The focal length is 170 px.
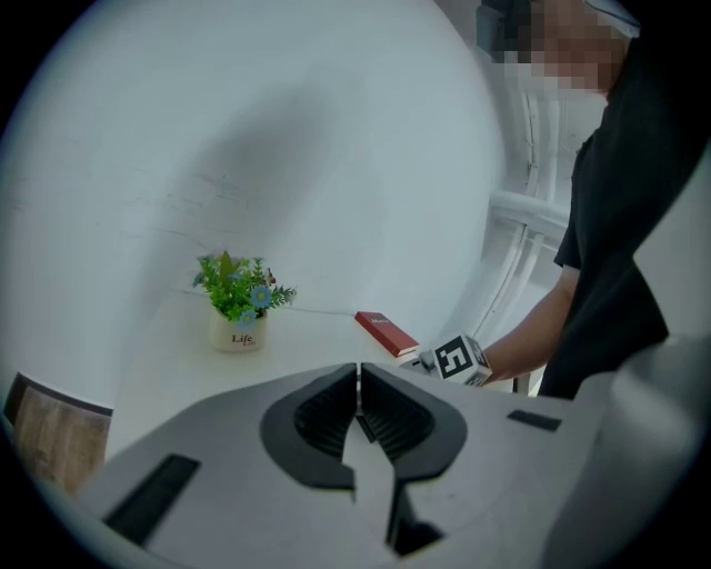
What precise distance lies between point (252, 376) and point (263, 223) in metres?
0.364

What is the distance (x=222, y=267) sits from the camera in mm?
273

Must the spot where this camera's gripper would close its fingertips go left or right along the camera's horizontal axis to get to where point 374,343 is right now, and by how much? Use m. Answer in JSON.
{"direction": "right", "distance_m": 0.060}

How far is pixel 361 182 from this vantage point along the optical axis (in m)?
0.504

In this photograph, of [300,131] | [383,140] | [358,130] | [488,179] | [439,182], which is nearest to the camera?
[300,131]

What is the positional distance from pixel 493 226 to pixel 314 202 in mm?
1880

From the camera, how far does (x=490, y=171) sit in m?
1.010

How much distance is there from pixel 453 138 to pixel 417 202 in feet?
1.558

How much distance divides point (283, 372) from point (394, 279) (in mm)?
640

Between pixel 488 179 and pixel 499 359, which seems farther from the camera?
pixel 488 179

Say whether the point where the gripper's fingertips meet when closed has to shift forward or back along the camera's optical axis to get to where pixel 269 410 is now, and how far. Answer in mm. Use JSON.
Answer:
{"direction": "back", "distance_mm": 59}

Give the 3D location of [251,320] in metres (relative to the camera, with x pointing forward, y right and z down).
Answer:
(0.251, -0.173, 0.062)

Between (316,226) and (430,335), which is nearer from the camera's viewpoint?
(316,226)

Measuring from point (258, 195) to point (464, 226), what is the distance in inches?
48.93

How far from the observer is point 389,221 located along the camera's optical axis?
2.093 ft

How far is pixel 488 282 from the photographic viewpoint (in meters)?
1.472

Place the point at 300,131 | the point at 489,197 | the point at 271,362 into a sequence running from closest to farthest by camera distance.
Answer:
the point at 271,362
the point at 300,131
the point at 489,197

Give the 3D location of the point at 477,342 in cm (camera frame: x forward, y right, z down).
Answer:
(24.1, 20.6, 10.1)

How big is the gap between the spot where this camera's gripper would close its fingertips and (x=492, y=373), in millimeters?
279

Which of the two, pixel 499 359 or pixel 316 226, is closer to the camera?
pixel 499 359

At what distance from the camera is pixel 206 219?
31.3cm

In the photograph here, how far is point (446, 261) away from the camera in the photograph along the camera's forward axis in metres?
1.063

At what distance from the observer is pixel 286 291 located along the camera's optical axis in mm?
337

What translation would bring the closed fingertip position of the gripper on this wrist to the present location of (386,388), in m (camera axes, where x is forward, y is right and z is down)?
(-0.032, 0.008, 0.001)

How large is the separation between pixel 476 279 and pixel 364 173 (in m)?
1.654

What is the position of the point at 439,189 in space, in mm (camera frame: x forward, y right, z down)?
(732, 421, -475)

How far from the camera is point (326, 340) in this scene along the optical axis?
1.556 ft
